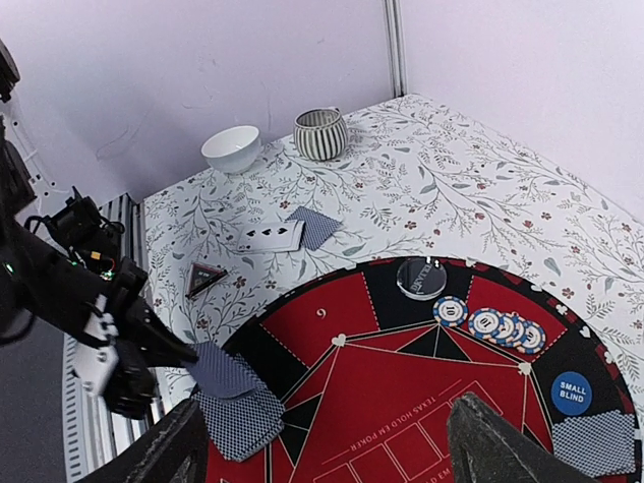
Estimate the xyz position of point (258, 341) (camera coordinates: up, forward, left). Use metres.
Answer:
(-0.114, 0.384, 0.072)

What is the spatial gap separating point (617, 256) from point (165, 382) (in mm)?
615

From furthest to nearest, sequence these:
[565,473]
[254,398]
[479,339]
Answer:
[479,339] → [254,398] → [565,473]

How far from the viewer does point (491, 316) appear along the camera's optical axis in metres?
0.34

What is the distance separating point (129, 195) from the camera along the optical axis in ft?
2.35

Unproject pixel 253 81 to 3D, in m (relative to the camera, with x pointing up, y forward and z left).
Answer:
(0.351, 0.698, 0.150)

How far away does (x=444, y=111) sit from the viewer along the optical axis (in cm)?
71.8

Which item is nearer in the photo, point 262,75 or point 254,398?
point 254,398

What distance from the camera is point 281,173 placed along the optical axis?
0.63 metres

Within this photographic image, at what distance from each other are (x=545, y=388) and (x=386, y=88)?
795mm

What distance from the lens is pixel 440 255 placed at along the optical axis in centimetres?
42.7

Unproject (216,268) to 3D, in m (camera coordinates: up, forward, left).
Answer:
(-0.039, 0.472, 0.149)

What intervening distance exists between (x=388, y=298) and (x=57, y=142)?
718 mm

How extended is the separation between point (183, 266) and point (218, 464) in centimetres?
30.1

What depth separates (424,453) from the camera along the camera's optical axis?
0.868 feet

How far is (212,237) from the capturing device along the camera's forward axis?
0.54 meters

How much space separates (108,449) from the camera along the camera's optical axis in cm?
29.9

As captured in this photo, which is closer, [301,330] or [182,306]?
[301,330]

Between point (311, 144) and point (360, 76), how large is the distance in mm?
329

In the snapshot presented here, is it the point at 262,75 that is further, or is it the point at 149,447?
the point at 262,75

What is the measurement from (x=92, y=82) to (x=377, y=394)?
0.73m

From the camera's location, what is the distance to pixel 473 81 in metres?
0.62

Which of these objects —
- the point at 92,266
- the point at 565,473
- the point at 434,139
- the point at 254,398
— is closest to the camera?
the point at 565,473
